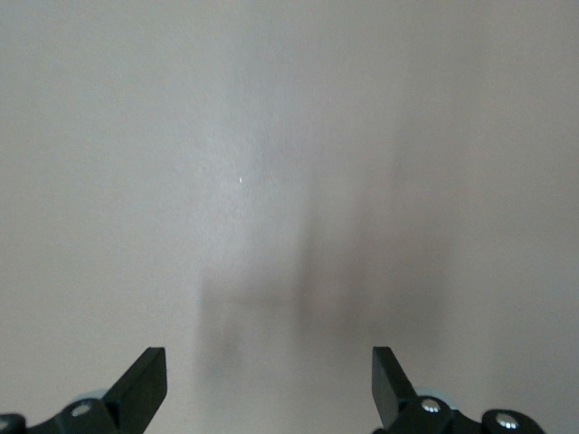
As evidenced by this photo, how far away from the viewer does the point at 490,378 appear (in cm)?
22.3

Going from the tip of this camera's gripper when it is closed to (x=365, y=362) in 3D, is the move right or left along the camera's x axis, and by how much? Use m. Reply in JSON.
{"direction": "right", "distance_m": 0.057}

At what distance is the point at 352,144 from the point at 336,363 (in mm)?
138

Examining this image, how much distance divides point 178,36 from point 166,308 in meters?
0.168

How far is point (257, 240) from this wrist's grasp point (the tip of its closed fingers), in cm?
7.4

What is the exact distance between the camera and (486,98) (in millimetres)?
215

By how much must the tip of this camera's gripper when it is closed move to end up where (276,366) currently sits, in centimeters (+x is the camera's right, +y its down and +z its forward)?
(0.0, 3.0, 5.7)

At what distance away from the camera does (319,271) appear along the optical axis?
0.720 feet

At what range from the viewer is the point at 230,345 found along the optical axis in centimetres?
22.1

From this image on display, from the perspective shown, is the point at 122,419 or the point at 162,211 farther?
the point at 162,211

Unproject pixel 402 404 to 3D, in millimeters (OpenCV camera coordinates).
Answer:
(35, 58, 110)

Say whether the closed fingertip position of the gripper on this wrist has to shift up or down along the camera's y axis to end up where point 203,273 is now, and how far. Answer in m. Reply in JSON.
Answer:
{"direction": "up", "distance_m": 0.029}

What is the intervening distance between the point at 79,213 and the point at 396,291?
204 mm

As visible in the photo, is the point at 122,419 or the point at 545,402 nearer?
the point at 122,419

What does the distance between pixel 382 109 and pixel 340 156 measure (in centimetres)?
3.9

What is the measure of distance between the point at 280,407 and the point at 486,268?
0.518ft

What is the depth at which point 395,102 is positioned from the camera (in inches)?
8.46

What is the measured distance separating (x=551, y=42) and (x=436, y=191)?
0.113 metres

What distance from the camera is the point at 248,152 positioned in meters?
0.215

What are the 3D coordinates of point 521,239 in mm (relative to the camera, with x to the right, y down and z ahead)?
(144, 11, 219)

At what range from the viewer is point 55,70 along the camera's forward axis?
211mm

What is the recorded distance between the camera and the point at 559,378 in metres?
0.223

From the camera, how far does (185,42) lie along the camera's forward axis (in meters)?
0.212

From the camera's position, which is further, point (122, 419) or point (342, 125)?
point (342, 125)

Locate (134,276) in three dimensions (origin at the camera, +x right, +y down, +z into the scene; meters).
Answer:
(-0.099, 0.035, 0.218)
